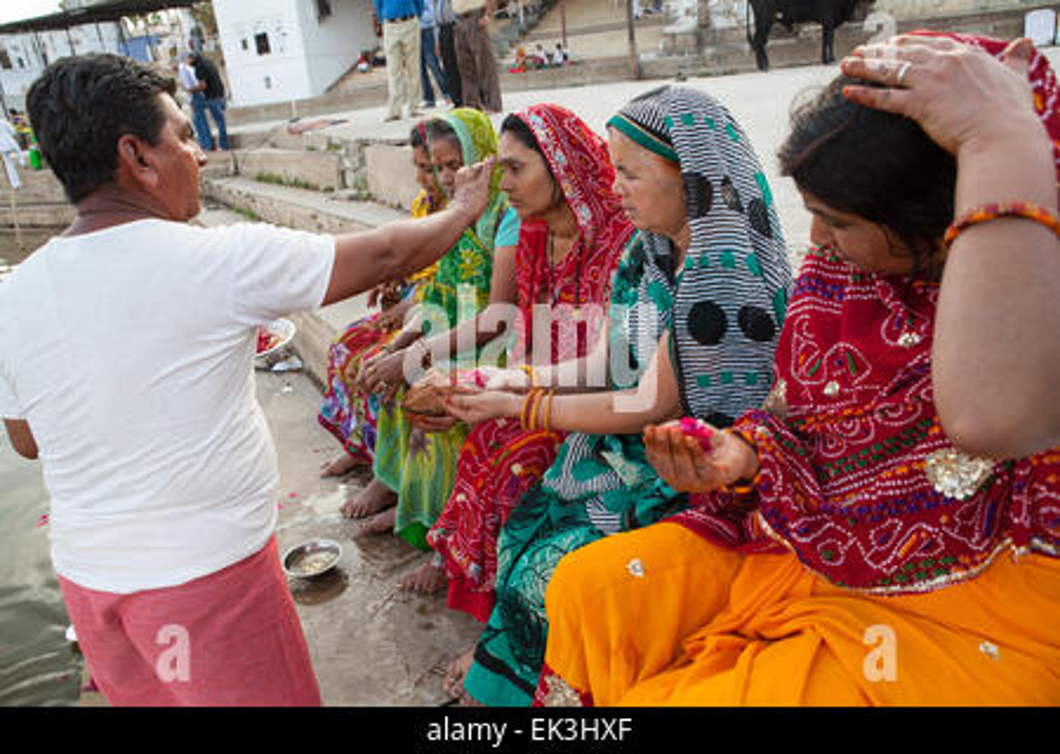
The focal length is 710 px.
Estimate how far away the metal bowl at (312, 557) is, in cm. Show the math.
Edge pixels: (283, 566), (341, 551)
True size ≈ 24.6 cm
Apparent size = sqrt((341 - 283)^2 + (566 - 551)^2) = 60 px
Distance = focal length * true size / apparent size = 710 * 24.6 / 60 = 291.1 cm
